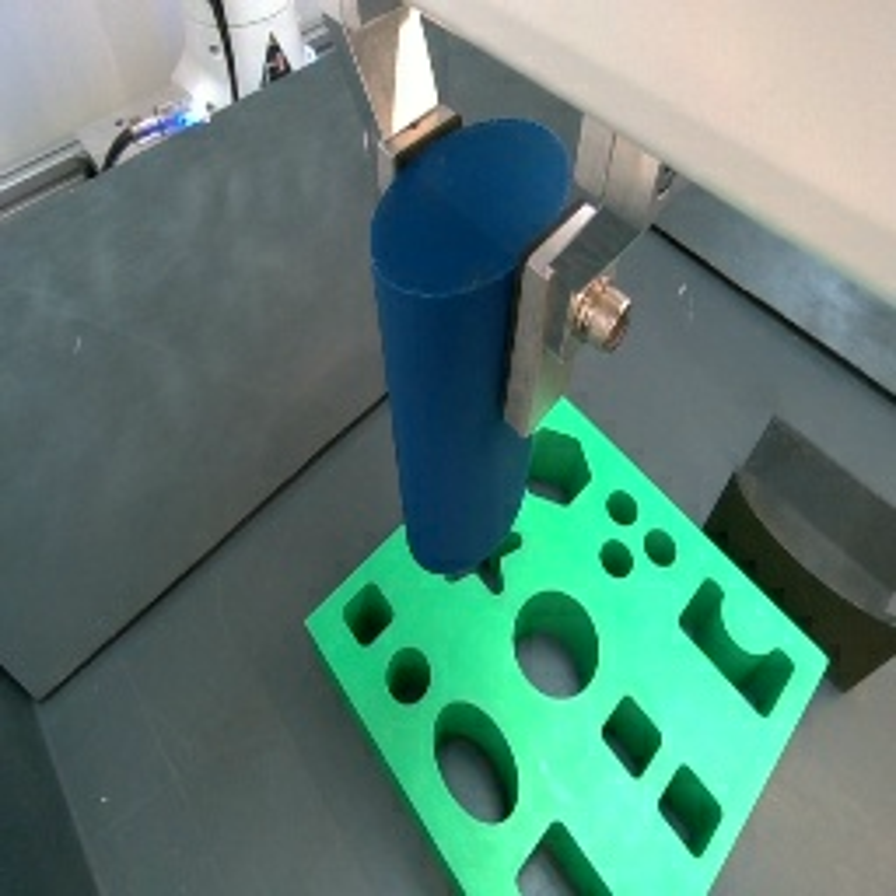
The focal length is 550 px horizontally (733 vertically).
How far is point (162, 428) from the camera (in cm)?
47.1
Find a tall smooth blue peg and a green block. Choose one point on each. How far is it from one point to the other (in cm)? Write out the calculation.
Tall smooth blue peg: pixel (456, 351), depth ≈ 12.3 cm
Green block: pixel (579, 719), depth ≈ 31.3 cm
Gap across the image ≈ 15.3 cm
Depth gap = 31.3 - 12.3 = 19.0 cm
Straight-line distance = √(gap across the image² + depth gap²) = √(15.3² + 19.0²) = 24.4 cm
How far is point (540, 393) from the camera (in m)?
0.130
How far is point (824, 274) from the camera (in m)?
0.559
